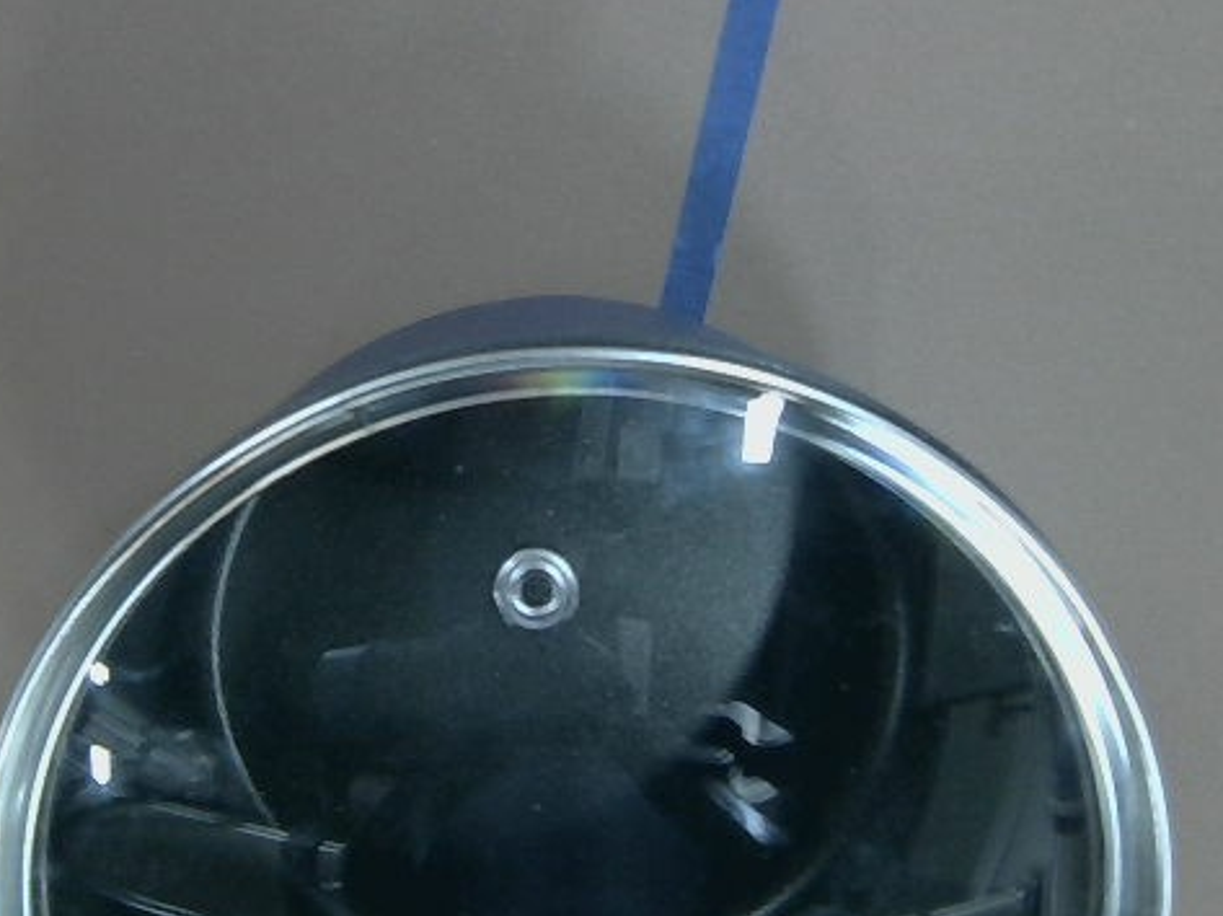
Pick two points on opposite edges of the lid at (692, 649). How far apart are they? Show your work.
True size ~ 16.4 cm
Edges: (42, 649), (1105, 649)
Apparent size = 1105 - 42 = 1063 px
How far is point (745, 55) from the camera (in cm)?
24.1
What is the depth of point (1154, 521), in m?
0.259
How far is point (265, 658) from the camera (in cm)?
23.0
